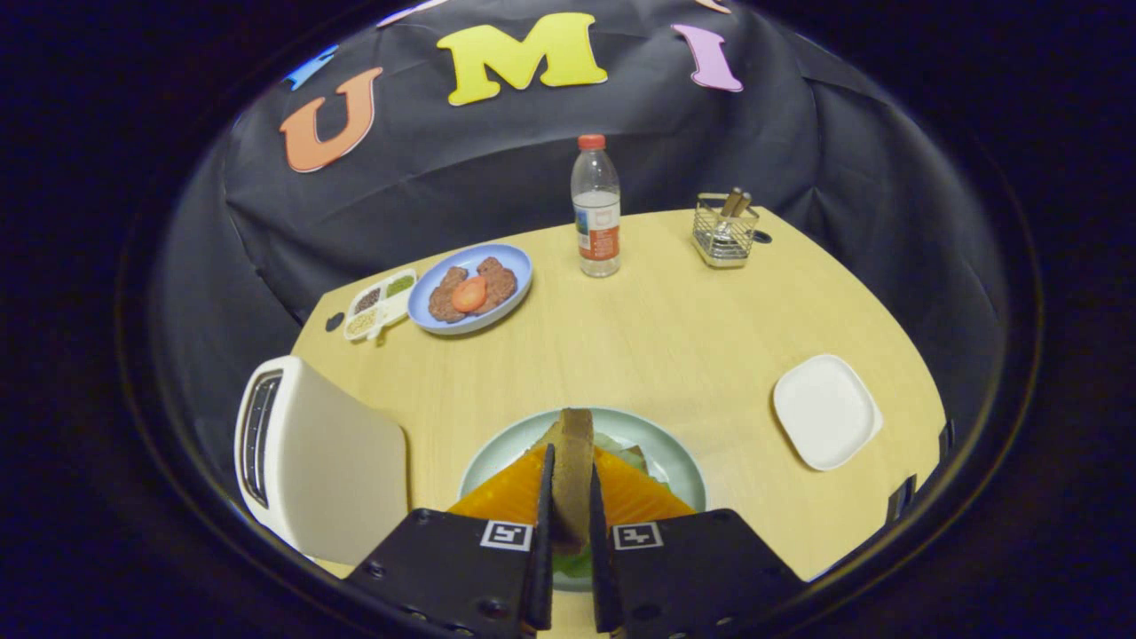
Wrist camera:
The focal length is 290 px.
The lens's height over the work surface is 271 millimetres.
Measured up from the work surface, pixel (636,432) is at 16 millimetres.
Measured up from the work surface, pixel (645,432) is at 18 millimetres.
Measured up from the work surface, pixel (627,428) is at 17 millimetres.
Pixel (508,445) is 18 millimetres above the work surface.
